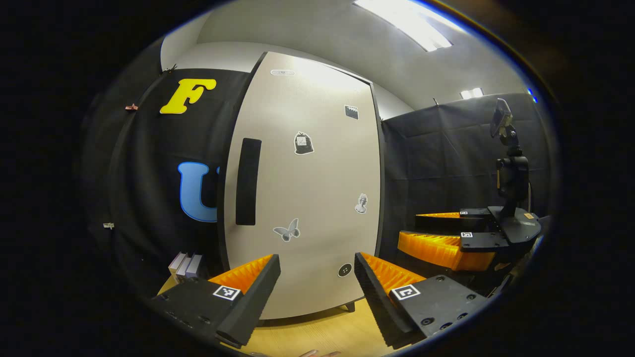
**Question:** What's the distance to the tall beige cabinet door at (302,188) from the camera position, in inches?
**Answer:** 12.3 inches

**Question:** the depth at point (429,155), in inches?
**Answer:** 38.5 inches

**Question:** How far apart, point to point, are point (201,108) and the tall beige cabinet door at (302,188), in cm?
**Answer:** 80.6 centimetres

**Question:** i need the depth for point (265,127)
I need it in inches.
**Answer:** 11.5 inches

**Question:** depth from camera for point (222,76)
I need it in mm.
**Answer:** 668 millimetres

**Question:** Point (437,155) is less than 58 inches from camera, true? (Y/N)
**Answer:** Y

